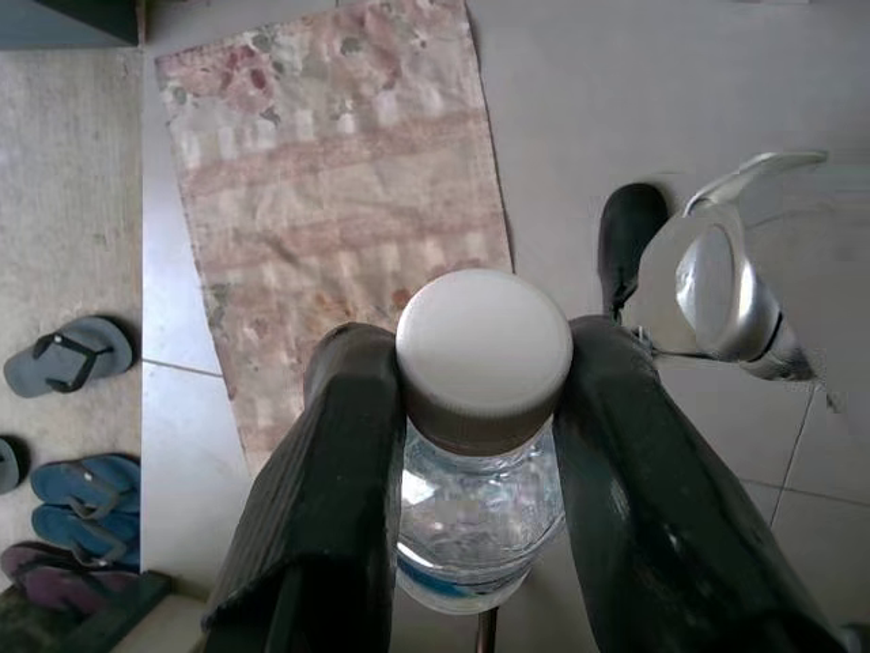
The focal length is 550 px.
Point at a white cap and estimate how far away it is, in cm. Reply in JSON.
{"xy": [481, 340], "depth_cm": 8.1}
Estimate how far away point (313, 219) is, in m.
0.684
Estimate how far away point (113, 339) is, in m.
0.826
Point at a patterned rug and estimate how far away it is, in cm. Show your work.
Location: (326, 176)
Endpoints: (194, 259), (499, 195)
Apparent size = √((499 − 194)² + (259 − 195)²) = 312 px
Physical size ≈ 40.6 cm
Depth = focal length × physical size / apparent size = 550 × 40.6 / 312 = 71.6 cm
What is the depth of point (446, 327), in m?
0.082
